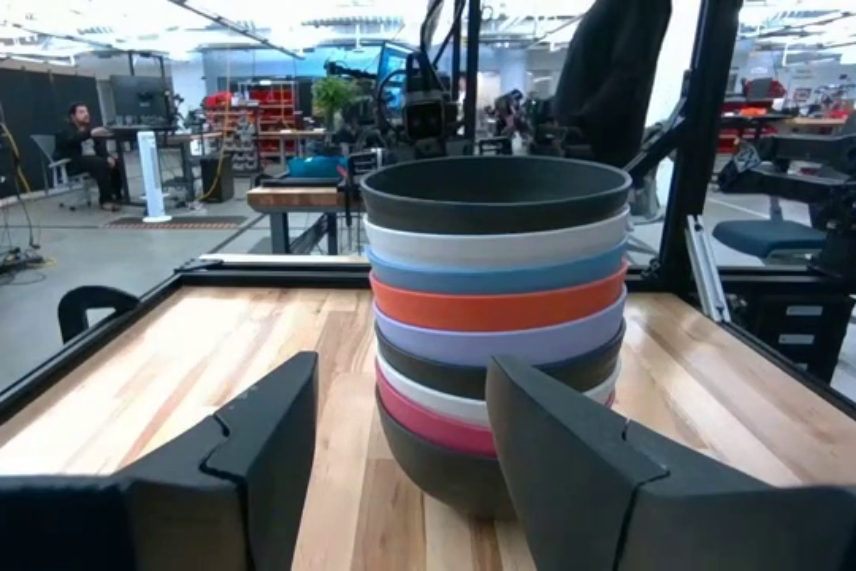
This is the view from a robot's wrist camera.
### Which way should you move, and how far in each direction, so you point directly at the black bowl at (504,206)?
Right by 50 mm; up by 13 mm.

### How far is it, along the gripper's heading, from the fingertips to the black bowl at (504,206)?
Approx. 125 mm.

